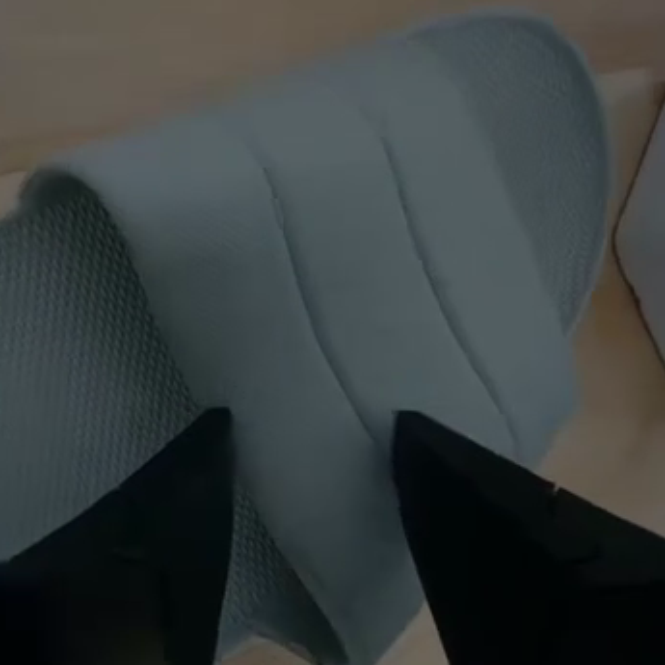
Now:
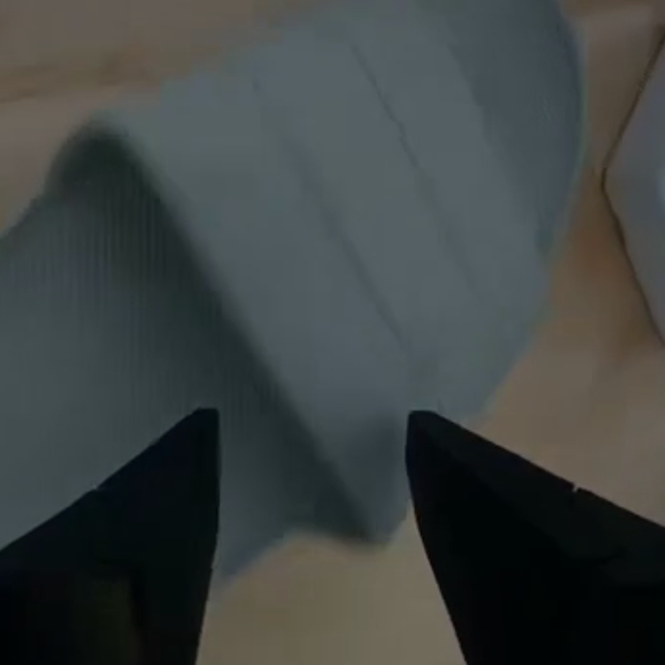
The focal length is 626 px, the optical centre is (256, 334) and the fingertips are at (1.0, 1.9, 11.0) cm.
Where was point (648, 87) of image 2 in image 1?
[653, 147]
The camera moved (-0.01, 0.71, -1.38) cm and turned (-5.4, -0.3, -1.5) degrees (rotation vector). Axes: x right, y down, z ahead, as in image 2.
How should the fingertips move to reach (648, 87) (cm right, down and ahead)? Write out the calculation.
Same point in image 1: (653, 147)
Lens distortion: small
With the camera's turn undone = (653, 147) rotated by (5.4, 0.3, 1.5) degrees = (677, 91)
Parallax in x = 677 - 648 = 29 px
Pixels from centre = 677 - 256 = 421 px
Depth = (focal length * move right - pixels from centre * move ahead) / parallax = (626 * (-0.01) - 421 * (-1.38)) / 29 = (-6.26 - (-580.98)) / 29 = 574.72 / 29 = 19.8 cm
Right of the camera ≈ 12.6 cm
Down from the camera ≈ -7.9 cm
Offset = (right, down, depth) - fingertips = (12.6, -7.9, 19.8) - (1.0, 1.9, 11.0) = (11.6, -9.8, 8.8) cm
Between the fingers? no
